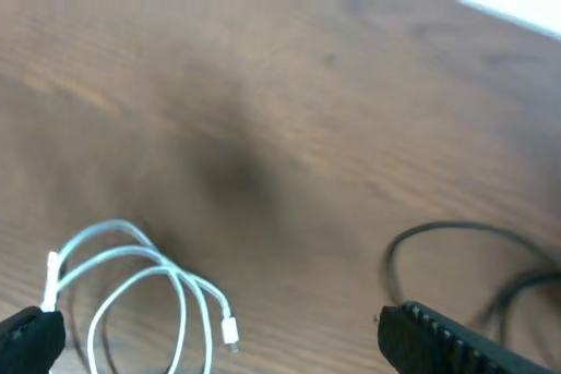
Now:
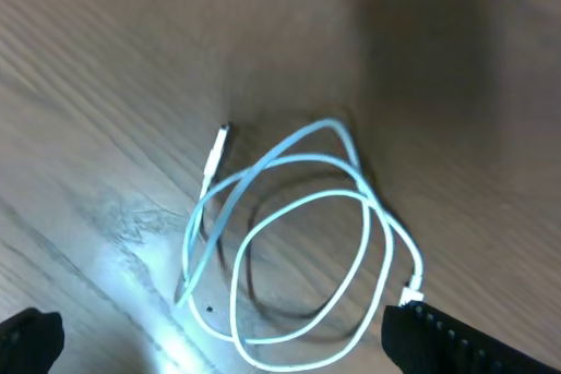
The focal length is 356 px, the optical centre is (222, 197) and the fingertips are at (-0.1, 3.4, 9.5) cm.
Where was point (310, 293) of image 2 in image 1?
[159, 356]
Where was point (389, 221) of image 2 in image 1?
[193, 278]
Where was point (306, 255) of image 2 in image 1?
[146, 327]
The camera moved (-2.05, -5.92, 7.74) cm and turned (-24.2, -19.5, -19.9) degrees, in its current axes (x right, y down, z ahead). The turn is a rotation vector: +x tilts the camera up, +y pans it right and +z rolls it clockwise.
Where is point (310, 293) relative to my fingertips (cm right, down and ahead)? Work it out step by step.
In image 1: (159, 356)
Lens distortion: small
With the camera's turn undone = (159, 356) rotated by (24.2, 19.5, 19.9) degrees = (260, 189)
Shift in y = 189 − 293 = -104 px
Pixels from centre = 189 − 197 = -8 px
Depth = (focal length × move down − pixels from centre × move ahead) / shift = (356 × (-5.92) − (-8) × 7.74) / (-104) = (-2107.52 − (-61.92)) / (-104) = -2045.6 / (-104) = 19.7 cm
Right of the camera = (x − centre x) × depth / focal length = (310 − 222) × 19.7 / 356 = 4.9 cm
Down from the camera = (y − centre y) × depth / focal length = (293 − 197) × 19.7 / 356 = 5.3 cm
Offset = (right, down, depth) − fingertips = (4.9, 5.3, 19.7) − (-0.1, 3.4, 9.5) = (5.0, 1.9, 10.2) cm
Between the fingers? no
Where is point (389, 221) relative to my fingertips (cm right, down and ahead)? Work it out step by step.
In image 1: (193, 278)
Lens distortion: small
With the camera's turn undone = (193, 278) rotated by (24.2, 19.5, 19.9) degrees = (316, 134)
Shift in y = 134 − 221 = -87 px
Pixels from centre = 134 − 197 = -63 px
Depth = (focal length × move down − pixels from centre × move ahead) / shift = (356 × (-5.92) − (-63) × 7.74) / (-87) = (-2107.52 − (-487.62)) / (-87) = -1619.9 / (-87) = 18.6 cm
Right of the camera = (x − centre x) × depth / focal length = (389 − 222) × 18.6 / 356 = 8.7 cm
Down from the camera = (y − centre y) × depth / focal length = (221 − 197) × 18.6 / 356 = 1.3 cm
Offset = (right, down, depth) − fingertips = (8.7, 1.3, 18.6) − (-0.1, 3.4, 9.5) = (8.8, -2.1, 9.1) cm
Between the fingers? no
